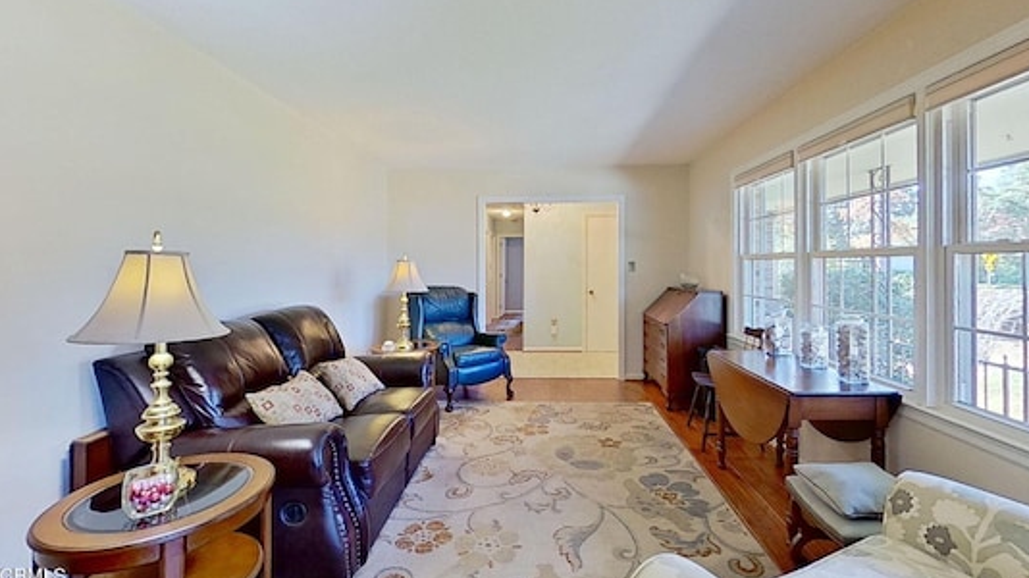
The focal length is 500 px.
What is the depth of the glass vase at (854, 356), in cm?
240.0
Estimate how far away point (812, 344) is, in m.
2.740
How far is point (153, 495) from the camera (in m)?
1.385
